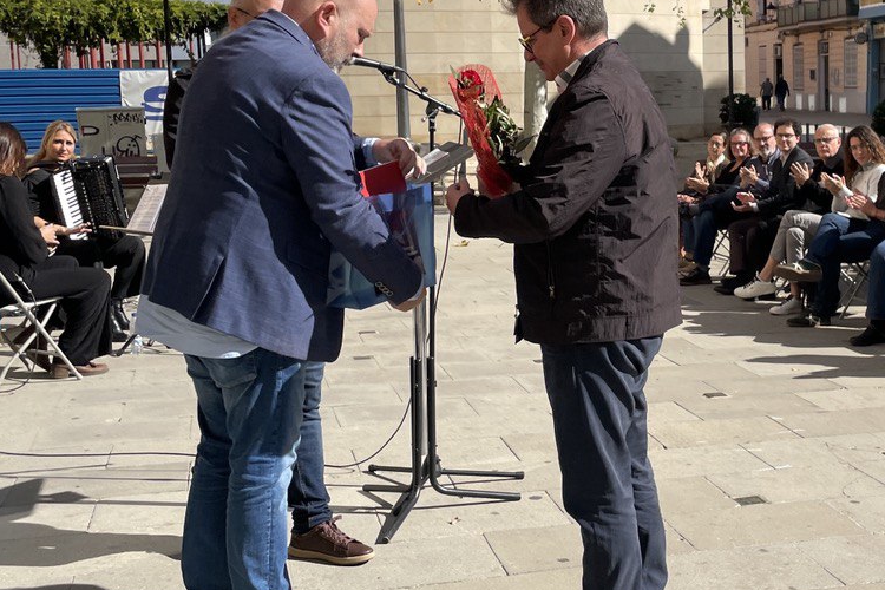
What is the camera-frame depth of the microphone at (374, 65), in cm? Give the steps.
Opposite edges: (352, 57), (405, 71)
Real span across the line of sight ≈ 20.1 cm
Span in pixels = sqrt((405 - 352)^2 + (71 - 57)^2) = 55 px
Focal length ≈ 1330 px
Distance from the camera = focal length * real span / span in pixels = 1330 * 20.1 / 55 = 486.1 cm
